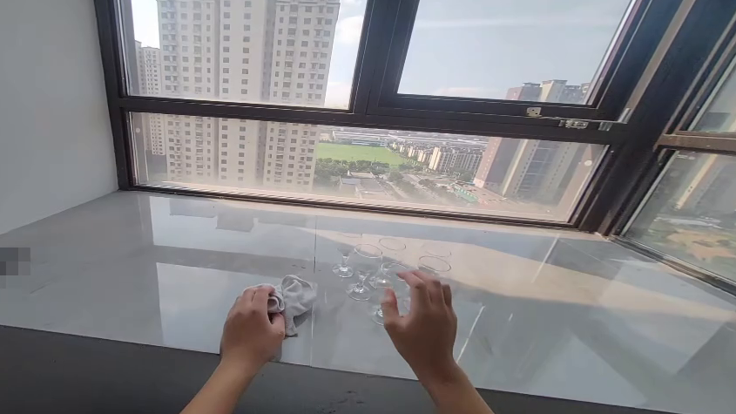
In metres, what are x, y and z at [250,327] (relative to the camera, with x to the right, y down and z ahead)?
(-0.172, 0.233, 0.408)

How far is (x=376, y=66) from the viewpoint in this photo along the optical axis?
791mm

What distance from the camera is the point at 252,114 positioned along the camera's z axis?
3.139ft

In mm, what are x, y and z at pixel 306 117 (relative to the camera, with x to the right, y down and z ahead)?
(-228, -459, 984)

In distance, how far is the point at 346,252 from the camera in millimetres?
649

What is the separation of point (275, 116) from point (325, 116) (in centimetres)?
21.0

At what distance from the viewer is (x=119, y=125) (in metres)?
0.744

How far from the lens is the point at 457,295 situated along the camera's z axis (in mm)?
689

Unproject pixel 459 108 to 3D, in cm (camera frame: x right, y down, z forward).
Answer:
(33.8, -48.8, 107.0)

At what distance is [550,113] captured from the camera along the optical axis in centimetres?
103.1

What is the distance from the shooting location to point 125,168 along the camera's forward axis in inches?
33.44

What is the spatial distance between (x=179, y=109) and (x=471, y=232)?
3.963ft

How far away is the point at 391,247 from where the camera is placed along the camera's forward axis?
0.611 metres

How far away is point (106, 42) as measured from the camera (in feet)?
1.913
